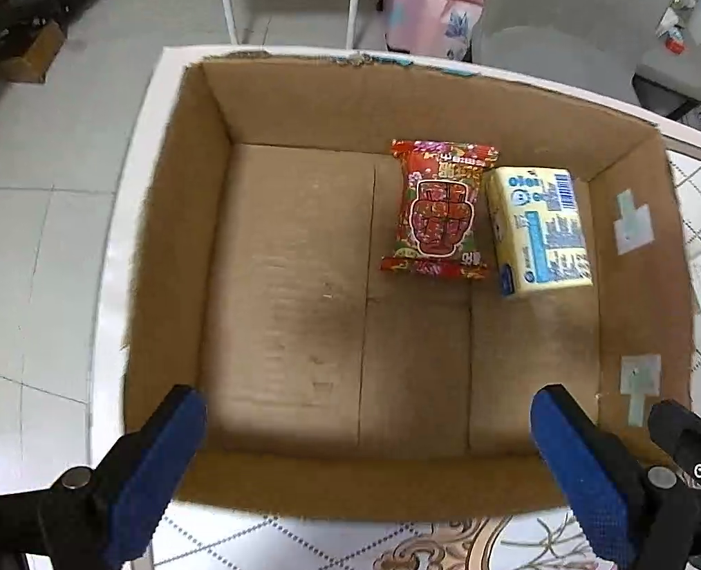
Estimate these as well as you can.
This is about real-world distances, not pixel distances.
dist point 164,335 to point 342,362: 12.8 centimetres
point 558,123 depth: 26.3 centimetres
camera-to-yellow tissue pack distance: 27.6 centimetres
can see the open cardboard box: true
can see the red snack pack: true
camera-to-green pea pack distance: green pea pack not visible
